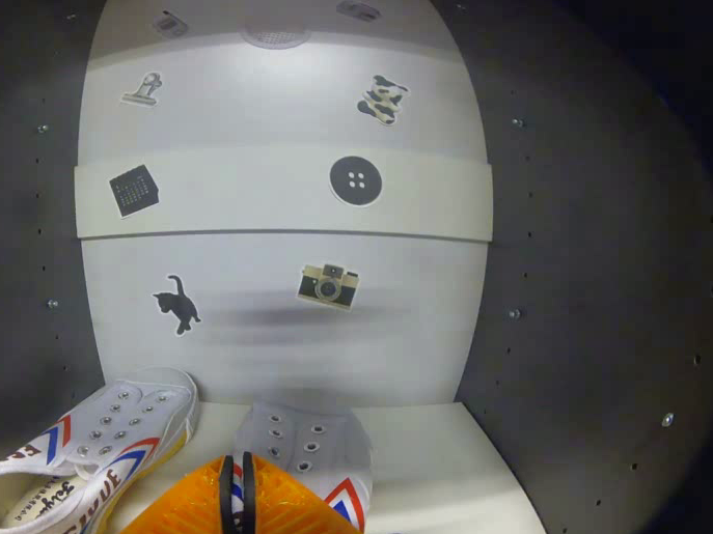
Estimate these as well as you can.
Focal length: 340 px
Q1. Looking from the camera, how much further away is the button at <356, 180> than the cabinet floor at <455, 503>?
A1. Approximately 9.4 cm.

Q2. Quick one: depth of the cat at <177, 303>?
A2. Approximately 23.3 cm.

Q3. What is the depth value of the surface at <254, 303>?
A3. Approximately 24.4 cm.

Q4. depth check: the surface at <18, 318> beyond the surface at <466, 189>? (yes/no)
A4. No.

